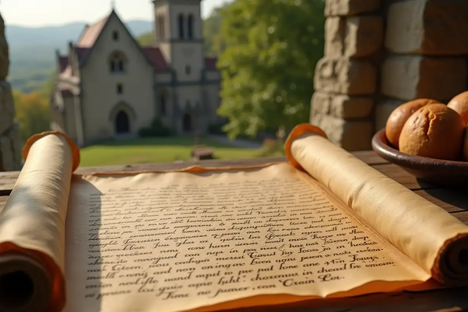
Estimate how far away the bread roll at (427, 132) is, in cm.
64.1
